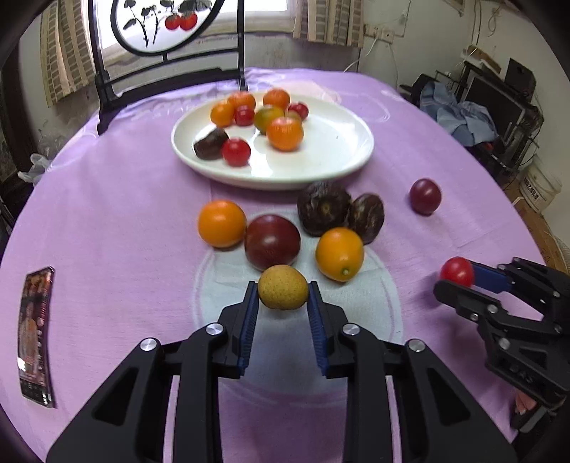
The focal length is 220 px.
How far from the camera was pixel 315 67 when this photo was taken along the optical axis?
89.7 centimetres

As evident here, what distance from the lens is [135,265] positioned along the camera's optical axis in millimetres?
160

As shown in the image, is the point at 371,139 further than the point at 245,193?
Yes

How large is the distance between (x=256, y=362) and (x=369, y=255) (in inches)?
4.95

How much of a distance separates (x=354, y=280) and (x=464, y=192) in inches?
9.76

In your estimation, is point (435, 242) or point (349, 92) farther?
point (349, 92)

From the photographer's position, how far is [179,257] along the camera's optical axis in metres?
0.169

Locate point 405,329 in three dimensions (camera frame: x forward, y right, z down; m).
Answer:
(0.139, 0.097, 0.073)

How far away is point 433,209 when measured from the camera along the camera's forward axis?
19.9 centimetres

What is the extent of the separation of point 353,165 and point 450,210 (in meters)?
0.152

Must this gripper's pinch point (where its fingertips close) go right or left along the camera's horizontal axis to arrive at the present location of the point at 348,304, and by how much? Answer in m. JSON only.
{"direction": "right", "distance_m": 0.050}

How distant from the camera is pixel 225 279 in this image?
0.528ft

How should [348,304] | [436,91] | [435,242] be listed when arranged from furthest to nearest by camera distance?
[436,91] > [435,242] > [348,304]

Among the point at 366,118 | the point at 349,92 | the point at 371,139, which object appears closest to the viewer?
the point at 371,139

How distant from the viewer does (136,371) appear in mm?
51

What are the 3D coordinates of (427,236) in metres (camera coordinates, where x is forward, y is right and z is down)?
(0.193, 0.153, 0.002)

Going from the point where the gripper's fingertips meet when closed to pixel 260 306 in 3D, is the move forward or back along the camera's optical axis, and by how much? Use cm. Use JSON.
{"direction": "forward", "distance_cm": 1.9}

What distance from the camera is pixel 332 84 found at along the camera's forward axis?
43.4 cm

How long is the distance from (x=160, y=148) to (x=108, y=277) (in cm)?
19.7

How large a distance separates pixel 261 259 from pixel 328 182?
0.086m

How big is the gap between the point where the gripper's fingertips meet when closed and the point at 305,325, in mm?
35

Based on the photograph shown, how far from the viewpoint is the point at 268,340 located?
0.444ft

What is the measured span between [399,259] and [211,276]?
0.161 meters

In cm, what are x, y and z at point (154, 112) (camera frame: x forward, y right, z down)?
(34.2, -26.1, -25.1)

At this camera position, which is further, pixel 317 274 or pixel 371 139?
pixel 371 139

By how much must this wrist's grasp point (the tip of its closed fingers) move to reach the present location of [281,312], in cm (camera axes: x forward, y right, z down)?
(1.7, 0.1, 2.0)

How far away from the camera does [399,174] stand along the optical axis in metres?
0.250
